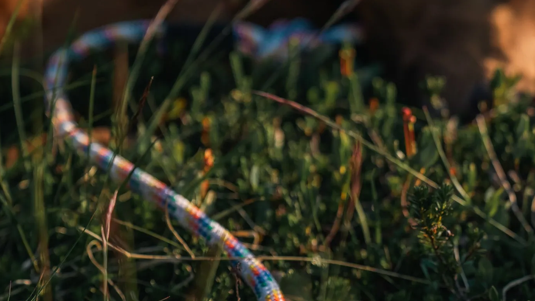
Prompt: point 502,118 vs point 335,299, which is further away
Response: point 502,118

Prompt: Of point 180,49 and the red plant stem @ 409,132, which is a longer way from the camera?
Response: point 180,49

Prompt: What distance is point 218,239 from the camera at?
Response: approximately 490 mm

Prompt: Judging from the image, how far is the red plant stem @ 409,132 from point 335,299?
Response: approximately 92 mm

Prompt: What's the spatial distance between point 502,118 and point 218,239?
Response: approximately 191 mm

